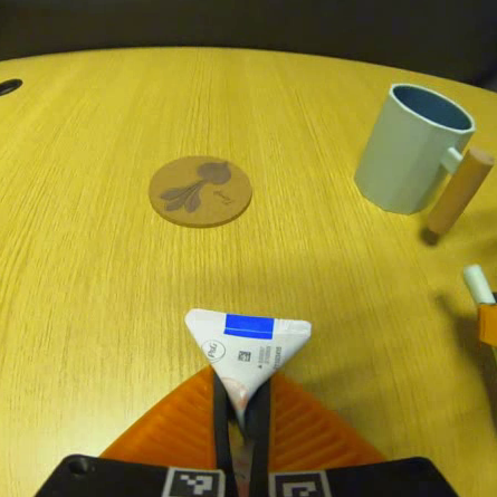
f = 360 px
1. If a scanner moves across this frame left to right, which of the cup or the toothpaste gets scanned earlier?
the toothpaste
2. Someone named the side of the cup that the toothpaste is on and got it right. Which side did they name, left or right?
left
3. Advising a photographer using on-camera flash on two matching objects: which risks being underexposed, the toothpaste or the cup?
the cup
4. Suppose a lens blur is added that grows stronger with distance from the camera. Which of the cup or the toothpaste would be less blurred?
the toothpaste
